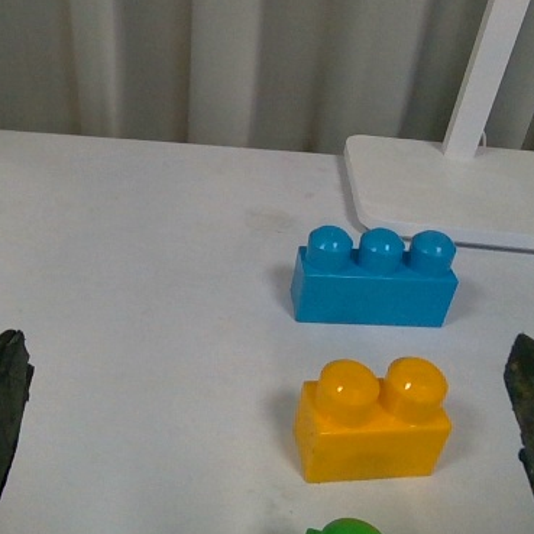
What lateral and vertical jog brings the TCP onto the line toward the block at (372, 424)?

6.4 centimetres to the right, then 13.1 centimetres down.

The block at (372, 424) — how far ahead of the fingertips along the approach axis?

~10.4 centimetres.

